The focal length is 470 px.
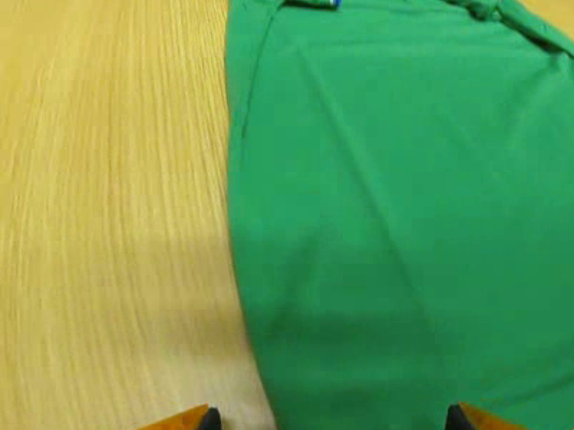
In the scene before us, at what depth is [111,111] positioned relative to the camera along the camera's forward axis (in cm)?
24.2

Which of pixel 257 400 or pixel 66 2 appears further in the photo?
pixel 66 2

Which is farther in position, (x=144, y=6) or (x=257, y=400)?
(x=144, y=6)

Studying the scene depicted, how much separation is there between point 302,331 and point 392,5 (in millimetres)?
299

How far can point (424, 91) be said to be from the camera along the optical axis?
26.3 cm

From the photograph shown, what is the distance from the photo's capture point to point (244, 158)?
222 mm

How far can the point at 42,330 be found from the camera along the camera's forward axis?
16.6 cm

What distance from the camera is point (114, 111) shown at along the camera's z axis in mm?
242

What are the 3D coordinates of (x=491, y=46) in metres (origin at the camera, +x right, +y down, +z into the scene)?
(0.152, -0.149, 0.303)

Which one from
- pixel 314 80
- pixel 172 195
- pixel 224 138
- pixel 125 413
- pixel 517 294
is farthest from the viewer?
pixel 314 80

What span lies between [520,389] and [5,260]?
0.236 meters

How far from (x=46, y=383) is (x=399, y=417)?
0.457ft

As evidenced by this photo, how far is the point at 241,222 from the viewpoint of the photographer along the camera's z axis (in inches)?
7.90

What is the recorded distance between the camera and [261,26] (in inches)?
11.51

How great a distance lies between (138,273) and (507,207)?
18.0cm

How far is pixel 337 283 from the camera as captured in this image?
185 mm

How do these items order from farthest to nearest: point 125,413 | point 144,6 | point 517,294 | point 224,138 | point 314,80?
point 144,6, point 314,80, point 224,138, point 517,294, point 125,413

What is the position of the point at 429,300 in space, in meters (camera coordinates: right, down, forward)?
(0.059, 0.041, 0.182)

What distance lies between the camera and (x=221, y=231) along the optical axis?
20.0 cm

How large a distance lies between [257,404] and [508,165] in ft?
0.620

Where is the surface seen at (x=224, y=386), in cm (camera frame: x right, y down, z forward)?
(-2.5, 7.2, 16.0)

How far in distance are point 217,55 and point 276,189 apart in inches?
5.09

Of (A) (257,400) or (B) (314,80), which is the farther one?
(B) (314,80)
